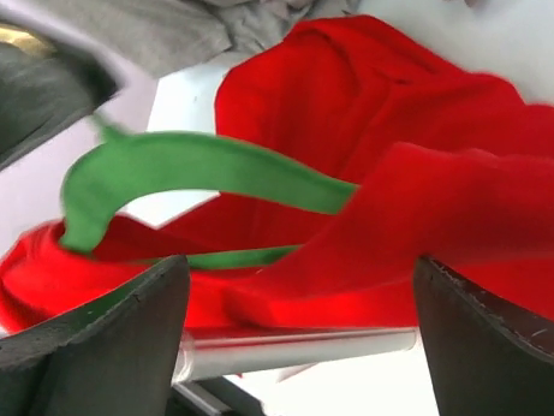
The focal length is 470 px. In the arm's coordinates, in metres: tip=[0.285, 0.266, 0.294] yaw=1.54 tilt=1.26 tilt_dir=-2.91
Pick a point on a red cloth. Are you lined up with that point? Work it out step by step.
Red cloth: at (438, 160)
Going straight down, the gripper lands at: (310, 269)
Error right in the image ≈ 0.043 m
Error up in the image ≈ 0.028 m
Image right, in the arm's axes = (cos(yaw), sin(yaw)) = (cos(1.54), sin(1.54)) = (0.031, 1.000)
Image up, in the arm's axes = (-sin(yaw), cos(yaw)) = (-1.000, 0.031)
Move = error right × image right + error up × image up = 0.043 × (0.031, 1.000) + 0.028 × (-1.000, 0.031) = (-0.027, 0.044) m
Goal = tip + move = (0.285, 0.266) + (-0.027, 0.044) = (0.258, 0.310) m
Distance to move = √((-0.027)² + 0.044²) = 0.052 m
Lined up (within 0.02 m)? 0.052 ≥ 0.02, so no
